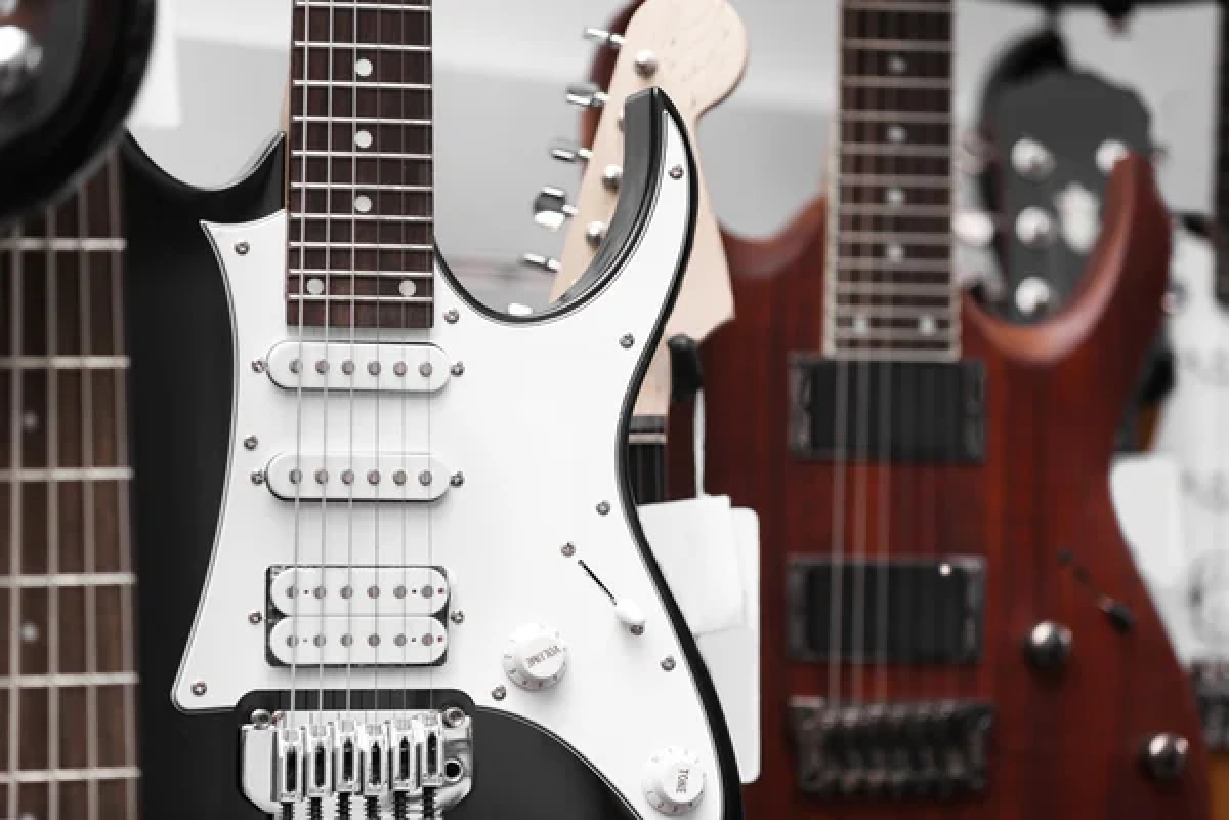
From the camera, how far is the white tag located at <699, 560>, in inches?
50.8 in

